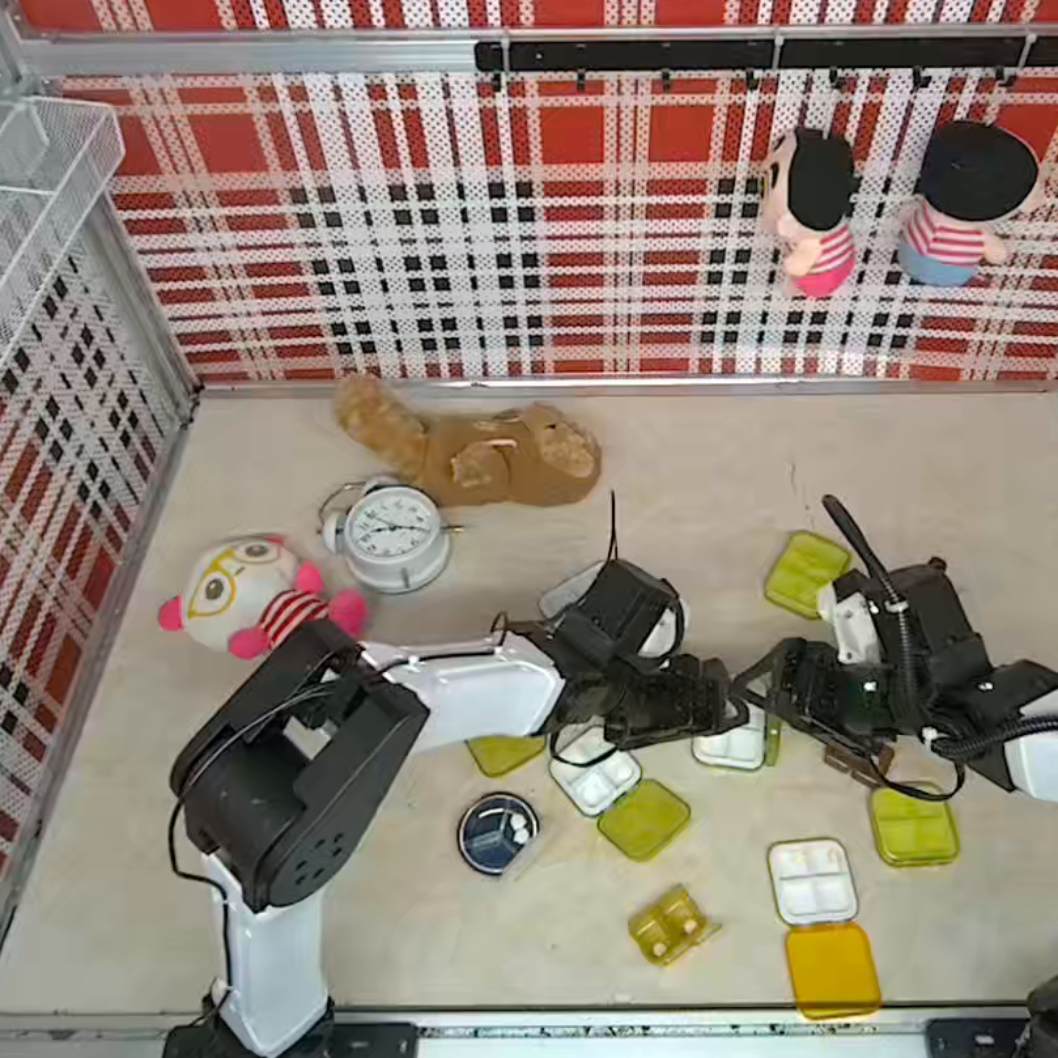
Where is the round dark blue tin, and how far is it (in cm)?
(498, 833), 86.8 cm
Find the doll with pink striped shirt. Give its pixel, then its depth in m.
(812, 183), 0.971 m
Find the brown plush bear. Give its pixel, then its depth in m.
(536, 457), 1.039 m
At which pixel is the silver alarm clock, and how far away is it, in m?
(391, 535), 1.047 m
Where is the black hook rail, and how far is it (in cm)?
(1005, 54), 89.9 cm
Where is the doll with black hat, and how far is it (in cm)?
(976, 175), 94.3 cm
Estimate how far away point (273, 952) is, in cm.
57.0
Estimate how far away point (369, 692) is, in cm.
54.5
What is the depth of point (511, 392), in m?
1.29
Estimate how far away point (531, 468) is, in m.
1.04
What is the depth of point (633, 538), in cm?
109.3
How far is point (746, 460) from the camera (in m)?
1.16
